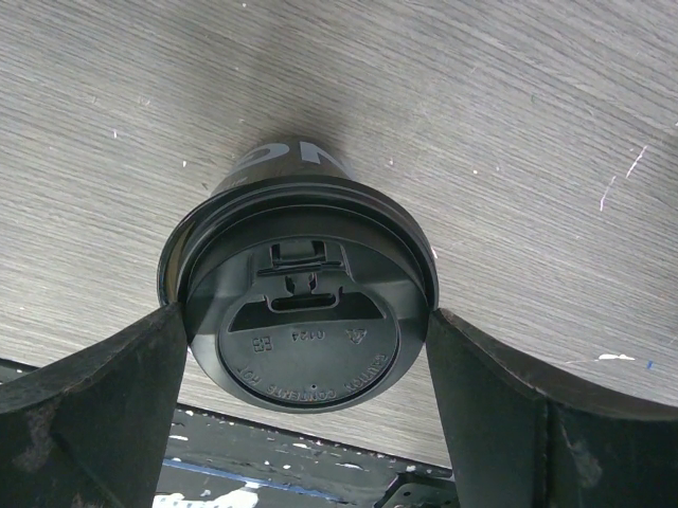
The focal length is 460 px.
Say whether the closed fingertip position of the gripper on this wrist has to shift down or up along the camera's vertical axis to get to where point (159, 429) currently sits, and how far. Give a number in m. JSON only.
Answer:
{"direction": "down", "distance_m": 0.026}

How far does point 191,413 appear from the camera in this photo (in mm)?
322

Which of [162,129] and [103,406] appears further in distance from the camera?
[162,129]

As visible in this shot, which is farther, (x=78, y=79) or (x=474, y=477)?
(x=78, y=79)

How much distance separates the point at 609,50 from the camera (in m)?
0.217

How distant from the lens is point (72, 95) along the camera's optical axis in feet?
0.669

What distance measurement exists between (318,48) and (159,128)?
0.275ft

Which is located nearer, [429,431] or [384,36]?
[384,36]

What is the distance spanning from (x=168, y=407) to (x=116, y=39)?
161 mm

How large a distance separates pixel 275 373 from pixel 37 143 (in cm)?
17.0

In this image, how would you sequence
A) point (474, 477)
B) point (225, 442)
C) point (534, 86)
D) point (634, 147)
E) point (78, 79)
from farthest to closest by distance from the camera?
point (225, 442), point (634, 147), point (534, 86), point (78, 79), point (474, 477)

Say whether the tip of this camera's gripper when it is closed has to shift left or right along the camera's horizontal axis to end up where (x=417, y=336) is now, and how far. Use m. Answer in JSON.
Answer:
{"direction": "right", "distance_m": 0.035}

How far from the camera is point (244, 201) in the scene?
0.430 ft

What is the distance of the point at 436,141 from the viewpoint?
0.763ft

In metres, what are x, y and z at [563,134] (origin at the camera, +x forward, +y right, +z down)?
(0.237, 0.113, -0.060)

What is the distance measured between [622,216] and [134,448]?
0.273 metres

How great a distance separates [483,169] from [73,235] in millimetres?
222

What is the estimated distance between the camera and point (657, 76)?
0.741 ft

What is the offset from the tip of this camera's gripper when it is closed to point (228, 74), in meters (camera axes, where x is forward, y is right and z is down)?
(0.058, -0.040, -0.102)

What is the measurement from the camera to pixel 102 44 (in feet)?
0.638

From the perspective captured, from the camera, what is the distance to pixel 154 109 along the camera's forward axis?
0.211 metres

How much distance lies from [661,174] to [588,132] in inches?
2.11

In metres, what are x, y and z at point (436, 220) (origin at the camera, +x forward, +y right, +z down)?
(0.257, 0.054, -0.018)

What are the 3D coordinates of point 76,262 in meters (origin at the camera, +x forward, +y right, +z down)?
(0.249, -0.148, 0.005)

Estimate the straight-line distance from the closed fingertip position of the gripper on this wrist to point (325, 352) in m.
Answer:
0.014

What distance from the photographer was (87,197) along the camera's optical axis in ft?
0.755

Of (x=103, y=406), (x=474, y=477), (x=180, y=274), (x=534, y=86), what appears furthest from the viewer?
(x=534, y=86)
